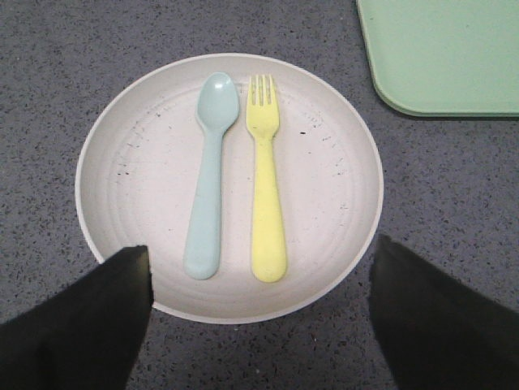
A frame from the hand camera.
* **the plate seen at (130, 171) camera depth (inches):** 11.0
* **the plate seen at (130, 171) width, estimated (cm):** 19.3
